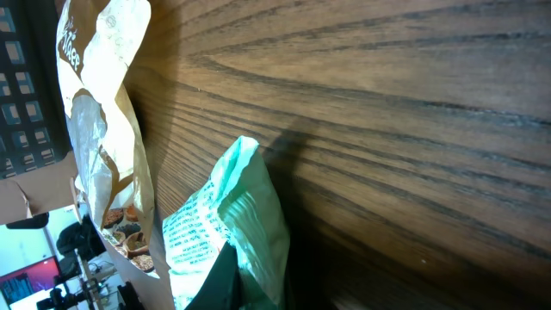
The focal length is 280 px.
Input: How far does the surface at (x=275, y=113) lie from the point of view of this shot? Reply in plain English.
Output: The surface at (x=275, y=113) sits 9.3 centimetres from the camera.
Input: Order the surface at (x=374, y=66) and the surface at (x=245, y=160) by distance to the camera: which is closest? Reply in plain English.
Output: Of the surface at (x=374, y=66) and the surface at (x=245, y=160), the lower depth value goes to the surface at (x=374, y=66).
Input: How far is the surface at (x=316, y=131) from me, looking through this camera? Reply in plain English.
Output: Relative to the camera, the surface at (x=316, y=131) sits at a depth of 8.2 centimetres.
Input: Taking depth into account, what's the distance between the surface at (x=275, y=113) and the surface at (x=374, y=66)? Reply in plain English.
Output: The distance of the surface at (x=275, y=113) from the surface at (x=374, y=66) is about 3.7 centimetres.
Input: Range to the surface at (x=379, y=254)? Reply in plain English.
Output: From where the picture was taken, the surface at (x=379, y=254) is about 7.6 centimetres away.
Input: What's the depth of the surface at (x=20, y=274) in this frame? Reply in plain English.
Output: The surface at (x=20, y=274) sits 257.6 centimetres from the camera.
